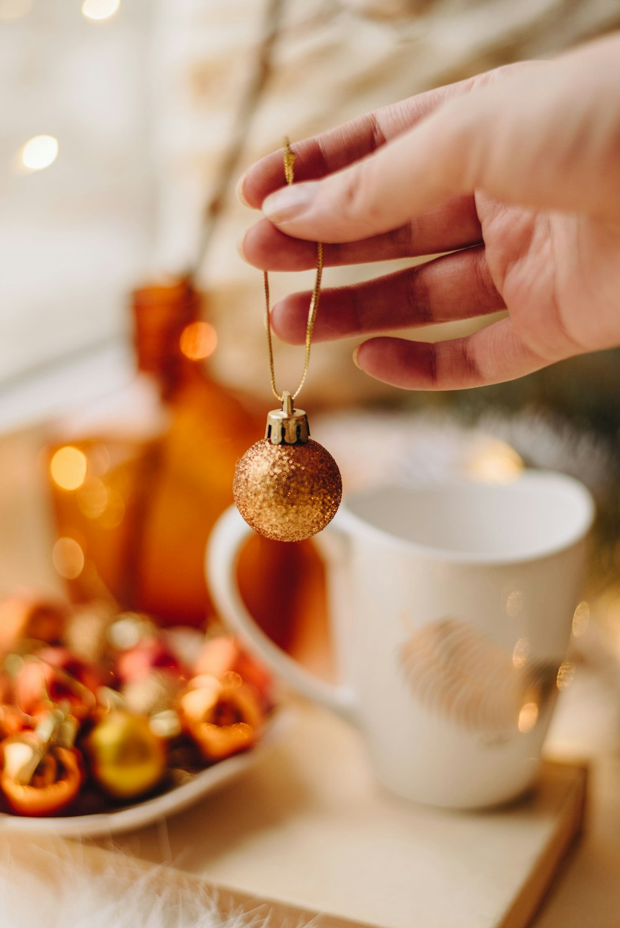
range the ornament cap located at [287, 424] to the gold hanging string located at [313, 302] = 3.3 centimeters
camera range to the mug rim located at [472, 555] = 45.7 centimeters
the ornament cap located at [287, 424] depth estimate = 34.6 centimeters
